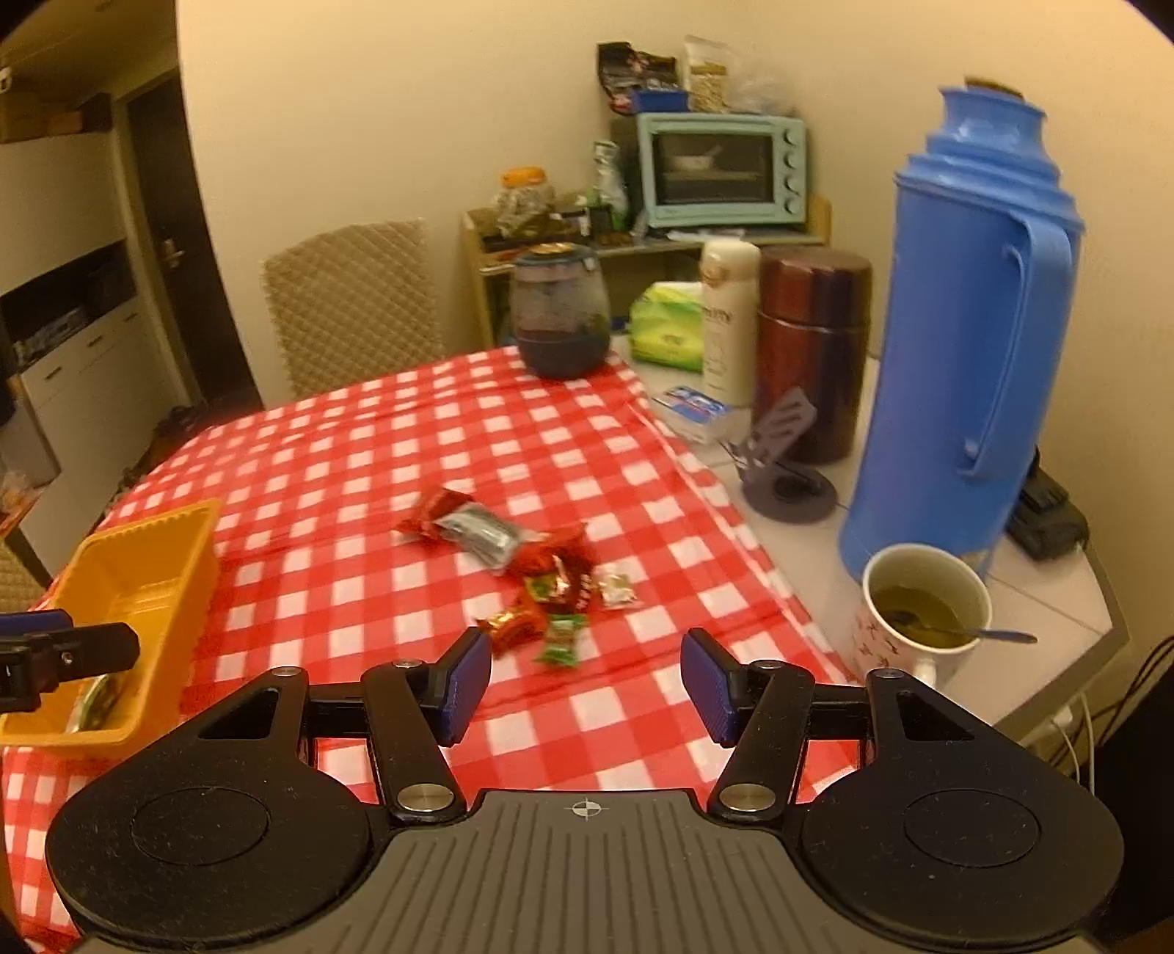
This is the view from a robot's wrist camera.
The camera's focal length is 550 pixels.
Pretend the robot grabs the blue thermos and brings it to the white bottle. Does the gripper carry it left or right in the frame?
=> Left
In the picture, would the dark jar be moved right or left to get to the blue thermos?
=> Right
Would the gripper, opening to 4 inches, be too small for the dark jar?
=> Yes
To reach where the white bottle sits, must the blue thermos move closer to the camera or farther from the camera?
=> Farther
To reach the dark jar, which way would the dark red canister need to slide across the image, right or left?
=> Left
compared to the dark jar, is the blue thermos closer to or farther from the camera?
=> Closer
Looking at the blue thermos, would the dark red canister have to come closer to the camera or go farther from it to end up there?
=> Closer
